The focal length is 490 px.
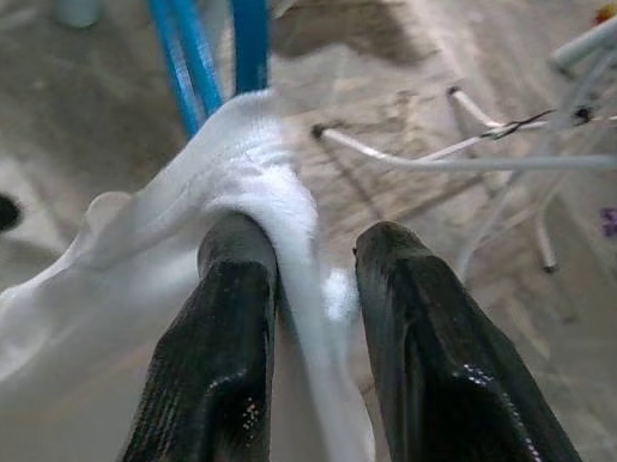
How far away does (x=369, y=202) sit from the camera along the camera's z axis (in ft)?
3.805

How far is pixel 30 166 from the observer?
32.60 inches

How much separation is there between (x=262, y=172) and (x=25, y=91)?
0.953 meters

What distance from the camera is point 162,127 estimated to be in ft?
3.163

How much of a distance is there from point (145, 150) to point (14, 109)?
237mm

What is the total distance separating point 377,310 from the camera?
0.265ft

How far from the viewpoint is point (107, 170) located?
88.5cm

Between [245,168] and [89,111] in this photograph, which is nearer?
[245,168]

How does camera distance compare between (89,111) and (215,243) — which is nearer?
(215,243)

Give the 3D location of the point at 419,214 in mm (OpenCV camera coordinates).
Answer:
(275, -40, 1228)

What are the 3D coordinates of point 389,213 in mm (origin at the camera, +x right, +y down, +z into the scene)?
(193, -42, 1180)

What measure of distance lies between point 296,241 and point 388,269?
0.019m

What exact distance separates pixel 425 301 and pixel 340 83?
49.10 inches

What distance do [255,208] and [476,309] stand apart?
4.4cm

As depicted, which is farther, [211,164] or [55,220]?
[55,220]

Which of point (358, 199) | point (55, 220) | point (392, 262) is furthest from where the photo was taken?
point (358, 199)

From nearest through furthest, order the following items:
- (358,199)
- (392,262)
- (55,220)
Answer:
(392,262), (55,220), (358,199)

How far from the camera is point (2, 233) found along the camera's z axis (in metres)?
0.773

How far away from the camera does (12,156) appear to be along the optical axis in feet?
2.695

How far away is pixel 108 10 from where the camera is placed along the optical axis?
996mm

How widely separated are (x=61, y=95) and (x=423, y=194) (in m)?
0.858

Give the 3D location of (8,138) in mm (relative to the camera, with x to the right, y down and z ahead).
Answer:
(-529, -164, 828)

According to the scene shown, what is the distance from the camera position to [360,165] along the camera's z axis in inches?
46.69
